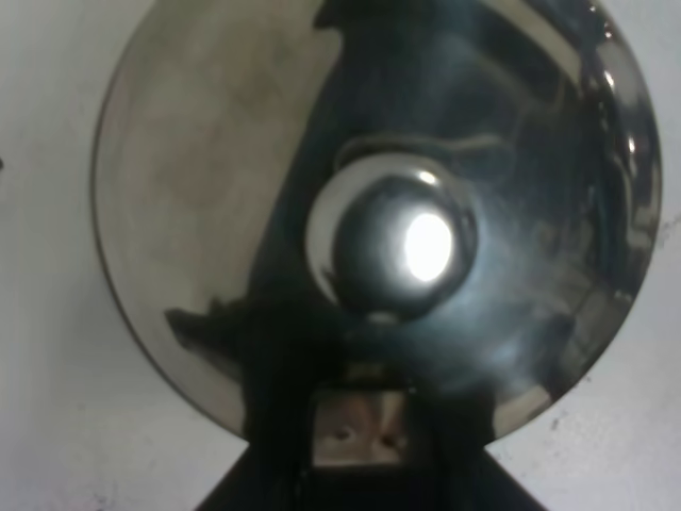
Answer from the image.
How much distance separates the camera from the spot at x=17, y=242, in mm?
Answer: 175
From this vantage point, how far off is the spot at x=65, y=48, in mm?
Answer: 170
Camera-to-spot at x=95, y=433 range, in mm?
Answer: 176
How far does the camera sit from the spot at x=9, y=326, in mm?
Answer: 177
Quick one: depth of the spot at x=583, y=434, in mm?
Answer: 163
